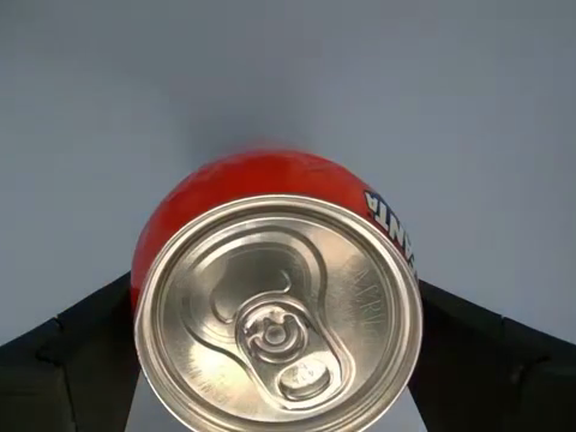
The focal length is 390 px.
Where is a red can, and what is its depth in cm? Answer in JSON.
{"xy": [276, 240], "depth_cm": 7.7}
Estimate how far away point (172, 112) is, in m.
0.238
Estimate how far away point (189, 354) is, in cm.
8.2
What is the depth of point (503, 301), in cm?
29.2
